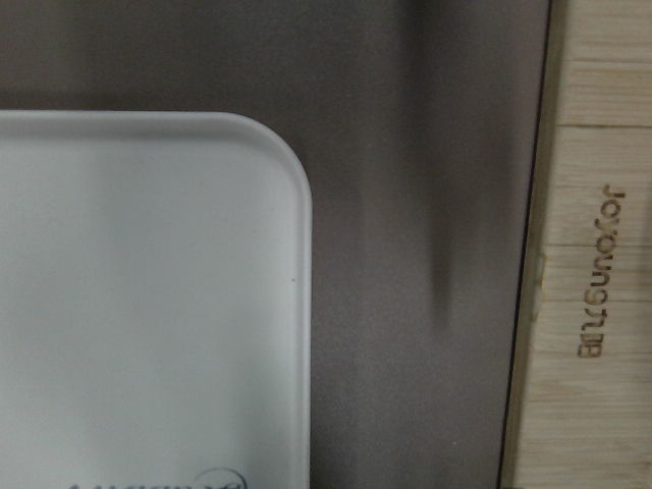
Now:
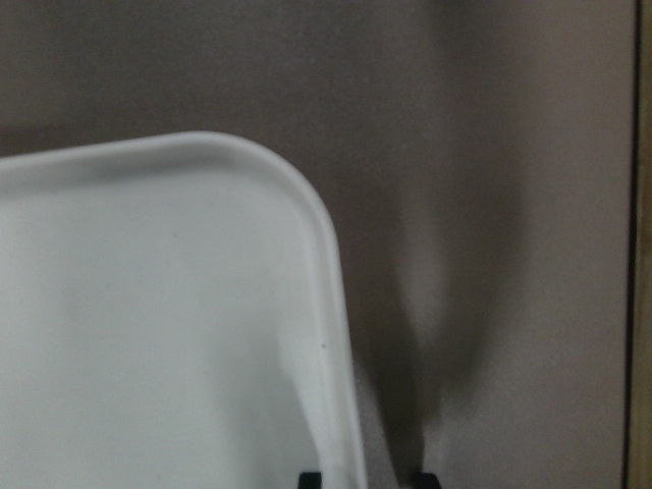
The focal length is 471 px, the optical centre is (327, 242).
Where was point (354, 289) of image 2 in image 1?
[321, 243]
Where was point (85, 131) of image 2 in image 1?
[150, 102]
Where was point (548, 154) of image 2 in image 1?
[471, 166]
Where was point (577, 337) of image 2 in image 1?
[478, 304]
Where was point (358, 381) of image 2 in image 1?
[315, 312]
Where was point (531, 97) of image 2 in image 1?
[463, 124]
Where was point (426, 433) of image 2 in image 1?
[360, 360]
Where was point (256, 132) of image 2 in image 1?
[268, 121]
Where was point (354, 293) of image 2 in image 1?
[320, 246]
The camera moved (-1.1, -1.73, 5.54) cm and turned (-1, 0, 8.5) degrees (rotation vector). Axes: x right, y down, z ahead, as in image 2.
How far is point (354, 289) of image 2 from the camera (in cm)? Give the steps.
Match in image 1: (321, 243)
Lens distortion: small
With the camera's turn undone = (321, 243) rotated by (1, 0, -8.5) degrees = (321, 236)
Shift in y = 236 - 289 = -53 px
Pixels from centre = 236 - 242 = -6 px
Depth = (focal length * move down - pixels from centre * move ahead) / shift = (471 * (-1.73) - (-6) * 5.54) / (-53) = (-814.83 - (-33.24)) / (-53) = -781.59 / (-53) = 14.7 cm
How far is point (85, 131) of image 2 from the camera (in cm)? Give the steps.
Match in image 1: (150, 102)
Lens distortion: small
With the camera's turn undone = (150, 102) rotated by (1, 0, -8.5) degrees = (130, 121)
Shift in x = 130 - 85 = 45 px
Pixels from centre = 130 - 327 = -197 px
Depth = (focal length * move right - pixels from centre * move ahead) / shift = (471 * (-1.1) - (-197) * 5.54) / 45 = (-518.1 - (-1091.38)) / 45 = 573.28 / 45 = 12.7 cm
